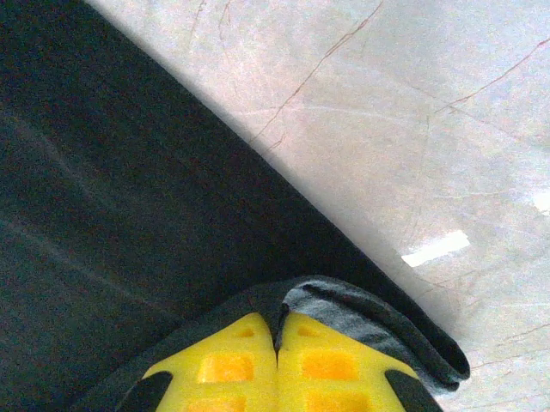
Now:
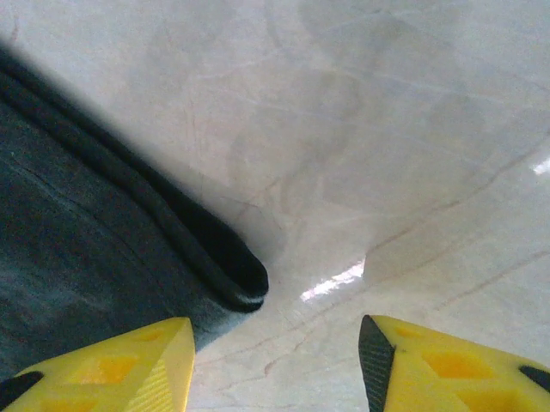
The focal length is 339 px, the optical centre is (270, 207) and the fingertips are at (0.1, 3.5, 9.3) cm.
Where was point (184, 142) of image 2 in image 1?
[400, 236]
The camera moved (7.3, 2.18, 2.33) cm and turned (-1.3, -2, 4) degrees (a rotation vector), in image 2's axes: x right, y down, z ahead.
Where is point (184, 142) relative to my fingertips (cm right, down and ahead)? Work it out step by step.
Same point in image 1: (400, 236)
Lens distortion: small
Without the rotation = (400, 236) rotated by (1.3, 2, -4) degrees = (415, 219)
Parallax in x = 415 − 184 = 231 px
Pixels from centre = 415 − 270 = 145 px
Depth = (focal length × move right − pixels from centre × move ahead) / parallax = (339 × 7.3 − 145 × 2.33) / 231 = (2474.7 − 337.85) / 231 = 2136.85 / 231 = 9.3 cm
Right of the camera = (x − centre x) × depth / focal length = (184 − 270) × 9.3 / 339 = -2.4 cm
Down from the camera = (y − centre y) × depth / focal length = (142 − 207) × 9.3 / 339 = -1.8 cm
Offset = (right, down, depth) − fingertips = (-2.4, -1.8, 9.3) − (0.1, 3.5, 9.3) = (-2.5, -5.3, 0.0) cm
Between the fingers? no
